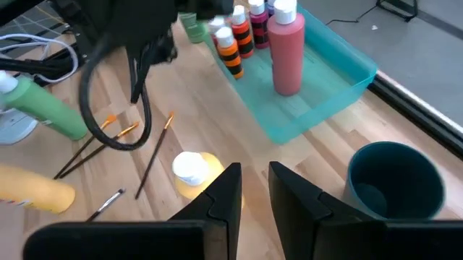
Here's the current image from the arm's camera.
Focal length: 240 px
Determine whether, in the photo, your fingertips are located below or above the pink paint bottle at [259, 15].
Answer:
below
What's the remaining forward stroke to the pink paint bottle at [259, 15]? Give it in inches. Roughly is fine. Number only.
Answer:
15
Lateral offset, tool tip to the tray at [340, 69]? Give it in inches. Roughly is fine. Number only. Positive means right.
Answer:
7
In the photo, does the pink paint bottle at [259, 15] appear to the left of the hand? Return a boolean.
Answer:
false
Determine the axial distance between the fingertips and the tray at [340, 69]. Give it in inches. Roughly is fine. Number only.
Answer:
13
